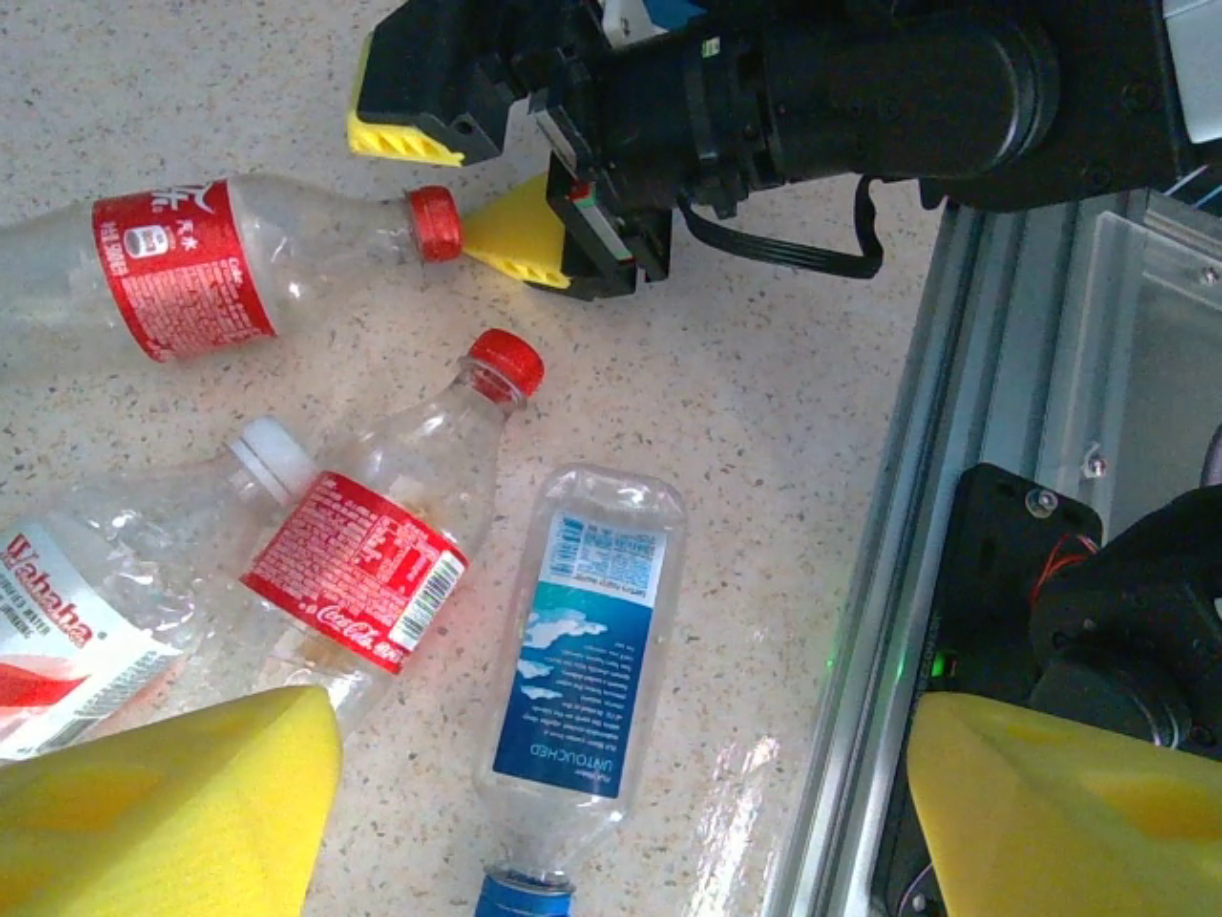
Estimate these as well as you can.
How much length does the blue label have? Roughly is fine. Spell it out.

nine centimetres

